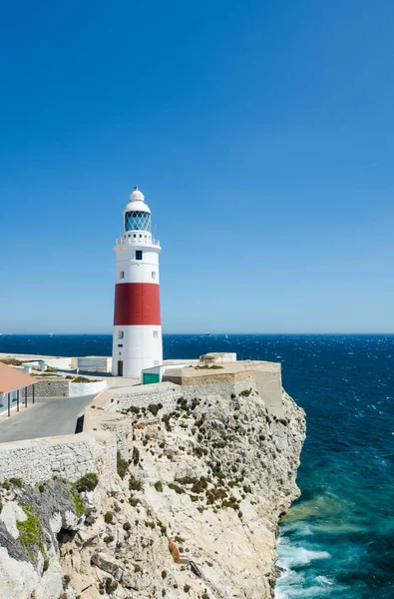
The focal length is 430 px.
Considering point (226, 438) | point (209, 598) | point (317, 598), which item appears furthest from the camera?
point (226, 438)

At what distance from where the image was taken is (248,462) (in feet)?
95.4

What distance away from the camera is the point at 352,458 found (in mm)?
42031

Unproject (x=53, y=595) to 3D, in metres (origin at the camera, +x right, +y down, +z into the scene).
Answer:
(-4.37, 8.99, 12.99)

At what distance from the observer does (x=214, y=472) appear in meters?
26.7

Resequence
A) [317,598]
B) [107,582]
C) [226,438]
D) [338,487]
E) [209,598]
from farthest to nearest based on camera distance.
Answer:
[338,487], [226,438], [317,598], [209,598], [107,582]

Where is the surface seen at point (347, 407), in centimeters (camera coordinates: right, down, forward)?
(2243, 1611, 6366)

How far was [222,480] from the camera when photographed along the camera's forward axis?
26.7 m

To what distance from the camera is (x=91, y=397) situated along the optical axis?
93.9 ft

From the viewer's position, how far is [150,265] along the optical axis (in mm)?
35812

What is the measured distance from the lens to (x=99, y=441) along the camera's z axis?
1819cm

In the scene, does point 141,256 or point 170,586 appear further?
point 141,256

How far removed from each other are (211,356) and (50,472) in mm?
24189

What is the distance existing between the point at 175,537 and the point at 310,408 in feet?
148

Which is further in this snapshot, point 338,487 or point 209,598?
point 338,487

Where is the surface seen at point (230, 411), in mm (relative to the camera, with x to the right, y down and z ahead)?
(2396, 7928, 30203)

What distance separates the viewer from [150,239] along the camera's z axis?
36.3m

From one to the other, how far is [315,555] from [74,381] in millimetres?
19235

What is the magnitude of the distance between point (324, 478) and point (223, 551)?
18.0 m

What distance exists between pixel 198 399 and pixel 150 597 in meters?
13.4

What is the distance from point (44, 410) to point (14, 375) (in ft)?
8.86

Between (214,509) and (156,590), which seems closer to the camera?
(156,590)

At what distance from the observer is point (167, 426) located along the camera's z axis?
86.2ft
